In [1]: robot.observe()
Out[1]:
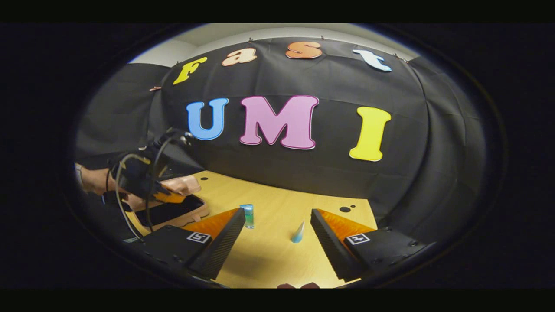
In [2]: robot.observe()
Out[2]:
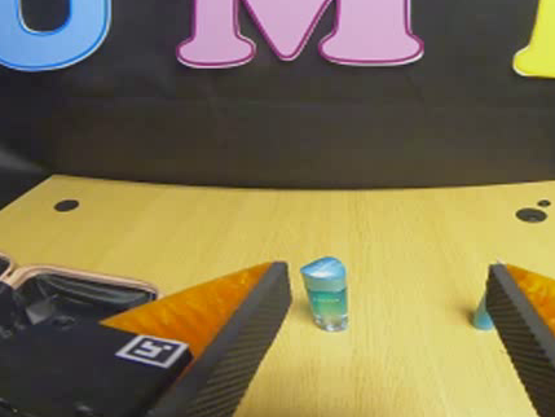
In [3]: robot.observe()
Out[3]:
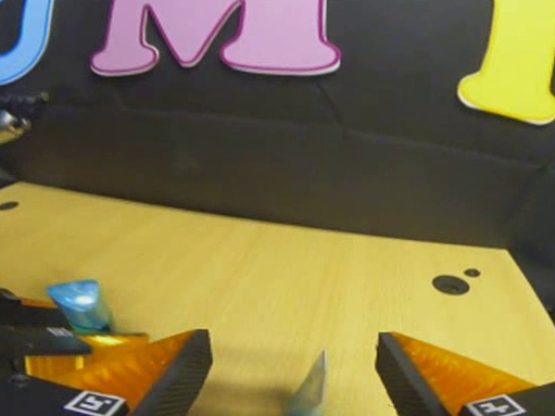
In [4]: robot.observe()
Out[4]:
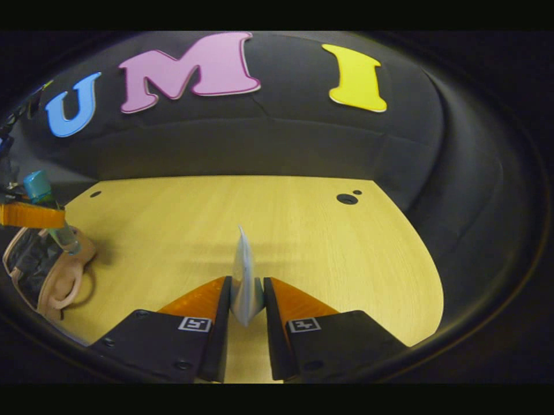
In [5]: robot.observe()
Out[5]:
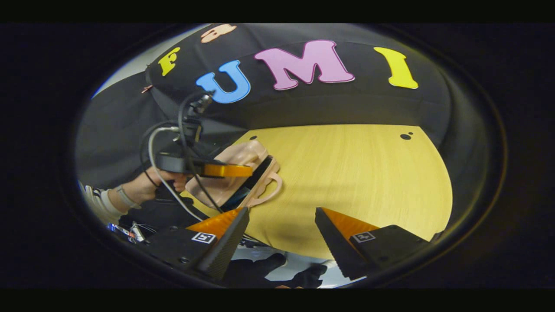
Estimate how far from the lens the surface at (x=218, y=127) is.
78.0 cm from the camera.
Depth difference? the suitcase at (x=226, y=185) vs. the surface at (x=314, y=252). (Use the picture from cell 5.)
I'd say 8.1 cm.
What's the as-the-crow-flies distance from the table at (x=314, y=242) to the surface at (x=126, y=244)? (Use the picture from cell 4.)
Just about 35.3 cm.
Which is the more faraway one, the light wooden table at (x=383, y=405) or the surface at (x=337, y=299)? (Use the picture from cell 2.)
The surface at (x=337, y=299) lies farther out.
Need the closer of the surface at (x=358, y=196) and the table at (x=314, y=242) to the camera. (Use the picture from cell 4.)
Pretty sure it's the table at (x=314, y=242).
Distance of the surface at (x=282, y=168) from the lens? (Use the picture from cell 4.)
About 51.4 cm from the camera.
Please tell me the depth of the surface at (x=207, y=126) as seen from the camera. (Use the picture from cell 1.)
Close to 69.1 cm.
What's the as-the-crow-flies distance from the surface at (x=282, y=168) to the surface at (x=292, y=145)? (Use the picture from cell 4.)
I'd say 9.2 cm.
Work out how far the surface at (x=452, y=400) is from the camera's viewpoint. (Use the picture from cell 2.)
Depth: 31.6 cm.
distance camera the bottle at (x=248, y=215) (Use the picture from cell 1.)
38.7 cm.
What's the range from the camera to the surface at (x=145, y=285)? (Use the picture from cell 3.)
The depth is 37.5 cm.
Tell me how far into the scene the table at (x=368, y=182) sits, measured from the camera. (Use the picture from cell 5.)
Depth: 32.8 cm.
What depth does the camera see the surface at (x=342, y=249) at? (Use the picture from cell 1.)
I'd say 6.2 cm.
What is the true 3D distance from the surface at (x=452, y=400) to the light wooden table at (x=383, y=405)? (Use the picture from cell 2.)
Roughly 6.8 cm.
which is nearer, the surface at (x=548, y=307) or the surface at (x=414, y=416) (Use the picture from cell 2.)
The surface at (x=548, y=307) is closest.
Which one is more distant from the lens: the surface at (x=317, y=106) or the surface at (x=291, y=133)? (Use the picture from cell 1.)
Farther: the surface at (x=291, y=133)
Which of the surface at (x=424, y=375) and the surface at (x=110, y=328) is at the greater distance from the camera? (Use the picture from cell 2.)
The surface at (x=424, y=375), it's more distant.
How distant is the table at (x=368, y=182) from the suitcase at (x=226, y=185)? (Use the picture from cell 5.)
They're about 41.4 cm apart.
